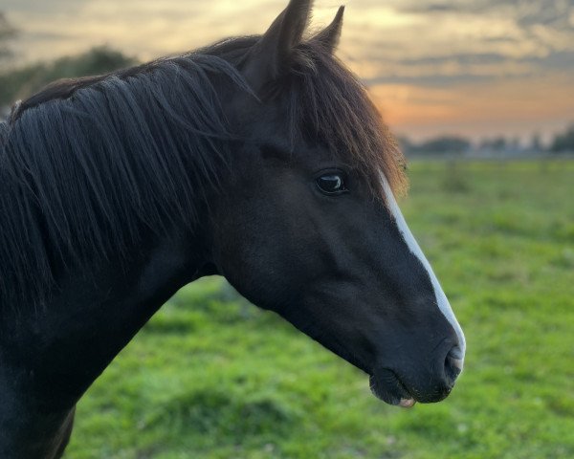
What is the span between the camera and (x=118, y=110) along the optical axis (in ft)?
5.74

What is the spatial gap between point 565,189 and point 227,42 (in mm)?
20644

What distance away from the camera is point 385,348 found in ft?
5.81

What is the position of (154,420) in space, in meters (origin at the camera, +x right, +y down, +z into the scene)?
(-1.03, 1.48, 4.71)

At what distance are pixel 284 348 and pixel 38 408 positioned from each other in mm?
4481

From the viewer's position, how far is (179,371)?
5.57m

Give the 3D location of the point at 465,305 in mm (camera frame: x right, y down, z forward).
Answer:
(2177, 928, 7402)

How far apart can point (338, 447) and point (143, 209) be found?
3.32 metres

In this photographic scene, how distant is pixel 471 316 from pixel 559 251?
144 inches

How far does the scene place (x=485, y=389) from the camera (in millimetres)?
5301

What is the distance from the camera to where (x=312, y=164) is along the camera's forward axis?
5.68 ft

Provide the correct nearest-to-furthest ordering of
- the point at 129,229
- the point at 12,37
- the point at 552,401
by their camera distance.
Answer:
the point at 129,229 → the point at 552,401 → the point at 12,37

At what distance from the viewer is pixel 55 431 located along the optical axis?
6.44 ft

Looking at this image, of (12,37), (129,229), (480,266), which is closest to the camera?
(129,229)

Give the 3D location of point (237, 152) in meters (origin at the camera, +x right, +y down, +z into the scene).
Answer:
(-0.14, -0.22, 1.75)

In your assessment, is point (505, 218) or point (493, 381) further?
point (505, 218)

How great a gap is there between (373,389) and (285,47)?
41.2 inches

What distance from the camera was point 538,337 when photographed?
6.50m

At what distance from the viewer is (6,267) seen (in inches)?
68.5

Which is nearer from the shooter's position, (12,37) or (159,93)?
(159,93)

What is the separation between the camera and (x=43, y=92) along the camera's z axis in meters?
1.90

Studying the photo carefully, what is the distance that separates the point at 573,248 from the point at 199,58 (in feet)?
32.7

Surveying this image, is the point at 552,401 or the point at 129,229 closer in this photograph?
the point at 129,229
